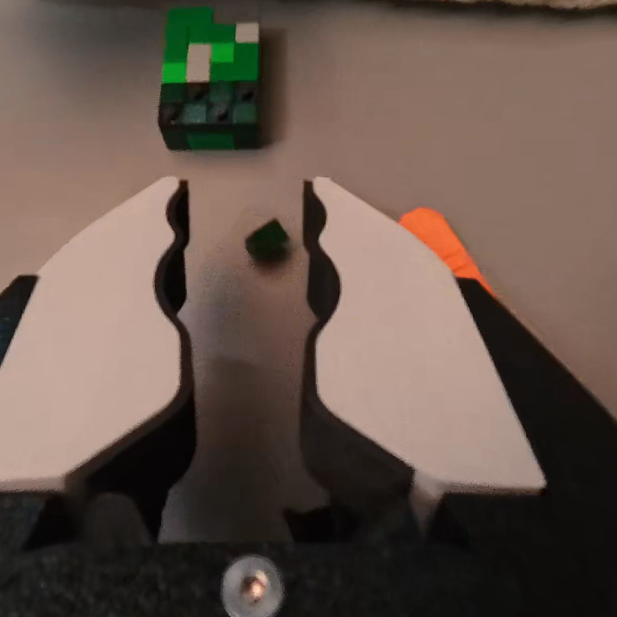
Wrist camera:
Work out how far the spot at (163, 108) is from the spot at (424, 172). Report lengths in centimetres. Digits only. 8.8
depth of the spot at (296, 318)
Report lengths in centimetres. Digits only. 16.3
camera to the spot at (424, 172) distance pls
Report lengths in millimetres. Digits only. 175
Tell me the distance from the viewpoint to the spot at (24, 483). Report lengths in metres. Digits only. 0.063
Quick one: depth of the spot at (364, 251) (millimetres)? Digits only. 102
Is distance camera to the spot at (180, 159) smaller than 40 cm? yes
